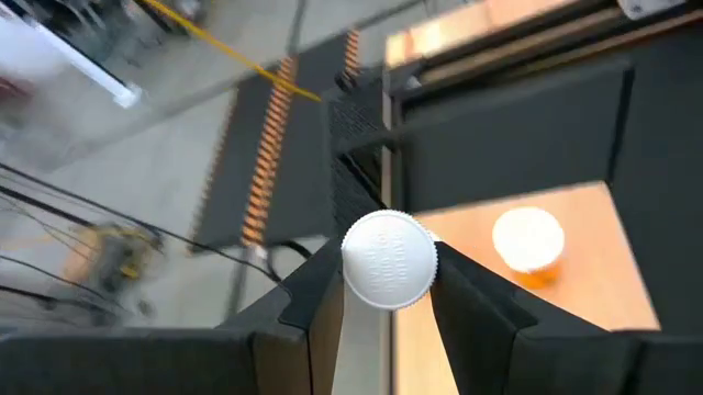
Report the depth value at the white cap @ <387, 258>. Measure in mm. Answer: 95 millimeters
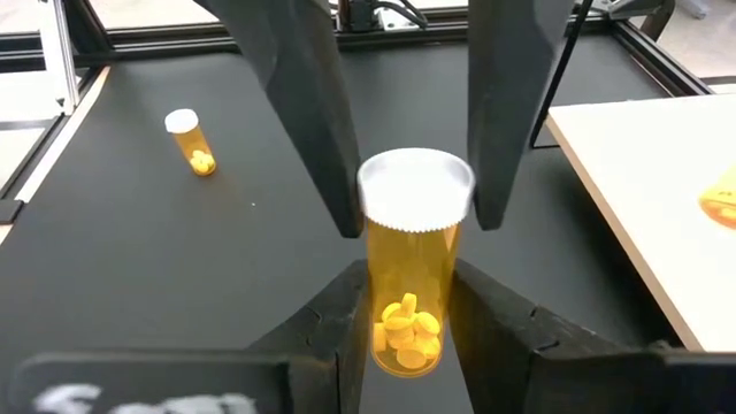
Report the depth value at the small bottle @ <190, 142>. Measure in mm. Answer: 338 millimeters
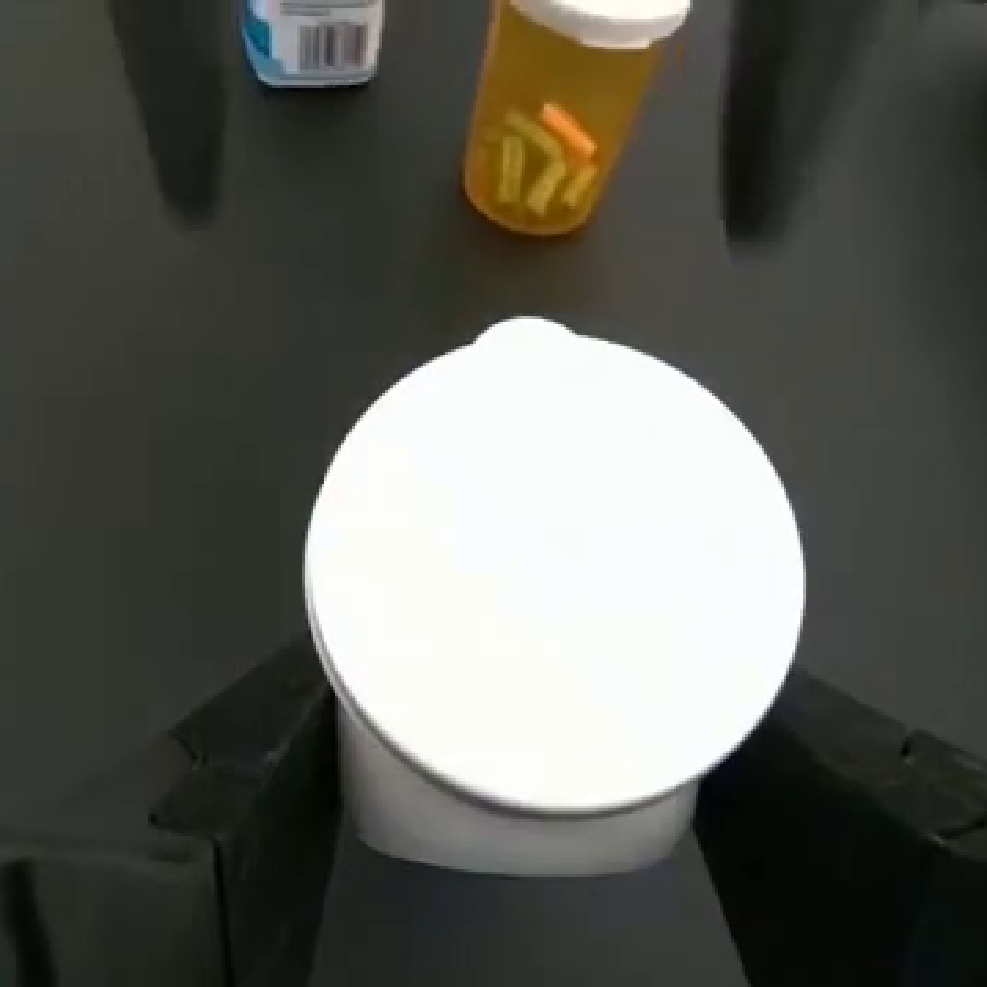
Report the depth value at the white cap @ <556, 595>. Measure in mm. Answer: 73 millimeters
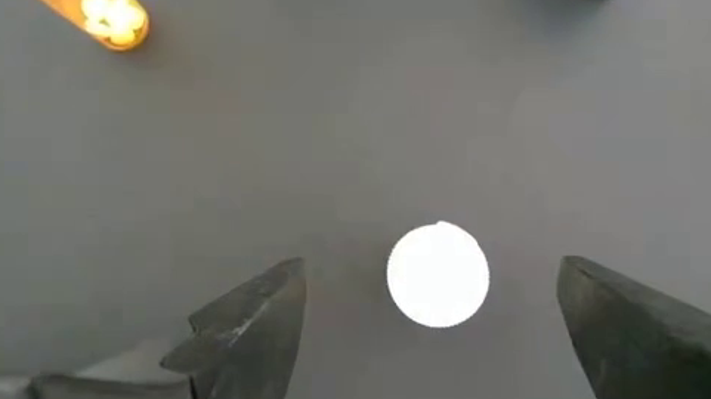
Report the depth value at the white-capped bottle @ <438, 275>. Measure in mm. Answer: 127 millimeters
